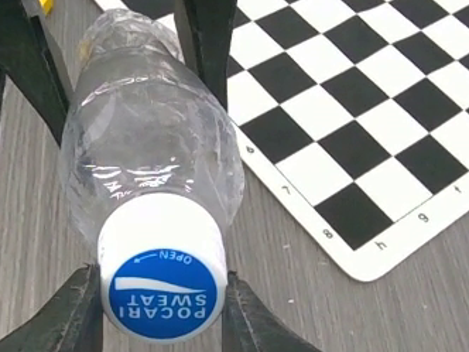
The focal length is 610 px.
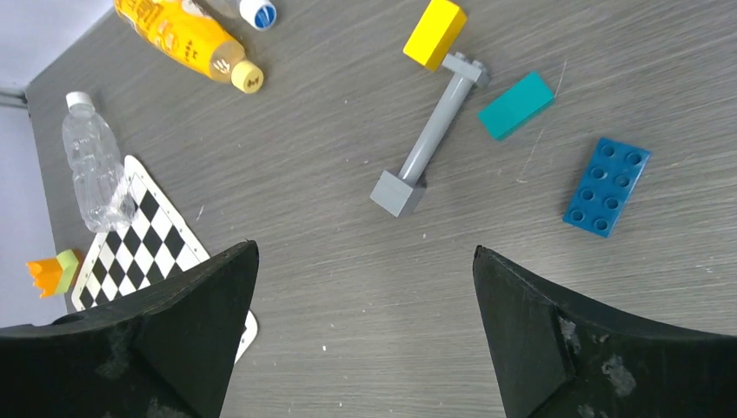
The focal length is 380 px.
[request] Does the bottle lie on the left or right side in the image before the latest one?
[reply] left
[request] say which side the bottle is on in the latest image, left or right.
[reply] left
